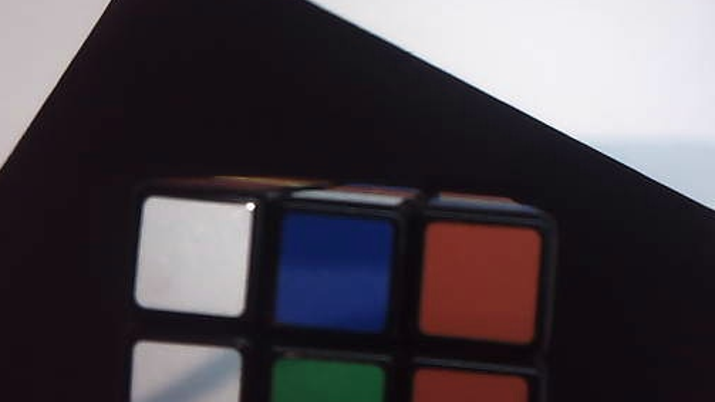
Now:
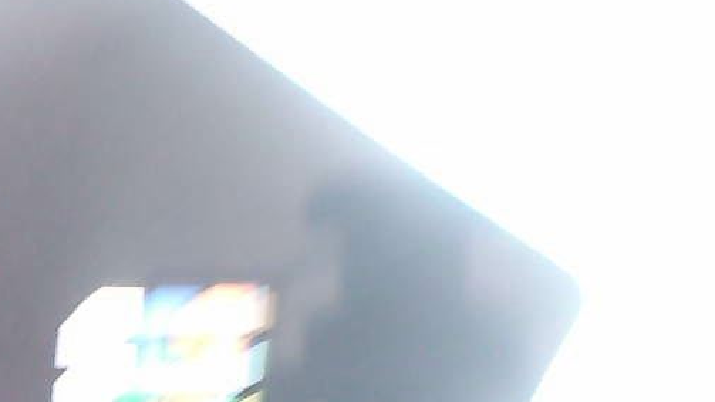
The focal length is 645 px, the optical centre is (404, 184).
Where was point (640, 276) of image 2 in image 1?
out of view
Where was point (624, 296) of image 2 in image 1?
out of view
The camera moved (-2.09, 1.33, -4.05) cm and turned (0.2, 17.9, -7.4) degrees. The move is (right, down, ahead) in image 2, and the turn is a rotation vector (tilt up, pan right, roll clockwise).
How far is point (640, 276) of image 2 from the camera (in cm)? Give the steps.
In image 1: out of view, so can't triangulate
Depth by eye ≈ 31.7 cm
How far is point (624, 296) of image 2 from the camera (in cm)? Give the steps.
In image 1: out of view, so can't triangulate
Depth by eye ≈ 31.5 cm
